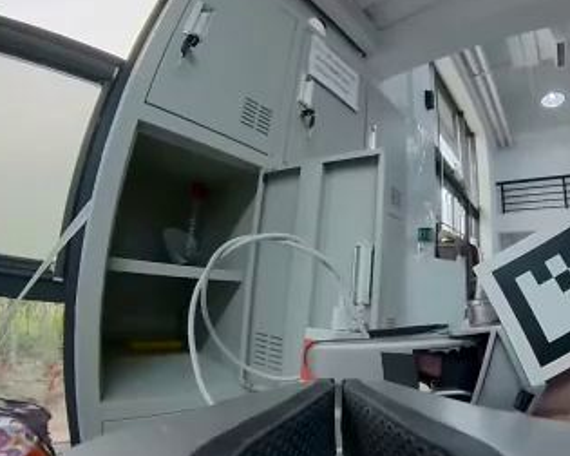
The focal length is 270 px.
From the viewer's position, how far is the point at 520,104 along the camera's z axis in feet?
14.270

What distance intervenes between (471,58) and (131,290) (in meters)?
5.620

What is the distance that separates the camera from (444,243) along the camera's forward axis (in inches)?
95.21

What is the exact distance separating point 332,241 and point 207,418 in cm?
37.8

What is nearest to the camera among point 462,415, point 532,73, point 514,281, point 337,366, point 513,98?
point 462,415

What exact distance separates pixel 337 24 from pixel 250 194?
1.585 meters

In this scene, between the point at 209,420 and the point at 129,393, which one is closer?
the point at 209,420

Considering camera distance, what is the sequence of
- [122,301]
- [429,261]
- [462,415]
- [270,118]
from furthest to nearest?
[429,261], [122,301], [270,118], [462,415]

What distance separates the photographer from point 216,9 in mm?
489

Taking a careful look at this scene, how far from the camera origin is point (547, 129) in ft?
14.829

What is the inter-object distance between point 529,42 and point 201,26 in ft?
18.269

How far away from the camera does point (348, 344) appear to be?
0.518ft

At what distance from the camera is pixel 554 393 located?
0.089m

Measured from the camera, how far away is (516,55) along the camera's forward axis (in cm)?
335.3

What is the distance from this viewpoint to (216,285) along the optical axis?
2.105 feet

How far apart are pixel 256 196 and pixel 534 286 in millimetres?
535

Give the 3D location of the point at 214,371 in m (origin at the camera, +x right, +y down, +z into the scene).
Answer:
(-0.153, 0.294, 0.524)

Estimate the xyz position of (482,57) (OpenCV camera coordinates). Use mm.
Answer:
(3221, -3026, 3530)

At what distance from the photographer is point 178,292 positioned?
31.16 inches

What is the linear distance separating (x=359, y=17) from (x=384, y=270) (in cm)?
189.0

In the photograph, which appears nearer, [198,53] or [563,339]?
[563,339]

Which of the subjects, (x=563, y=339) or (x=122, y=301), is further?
(x=122, y=301)

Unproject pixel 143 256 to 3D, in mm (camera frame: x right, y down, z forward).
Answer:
(-394, 73, 735)
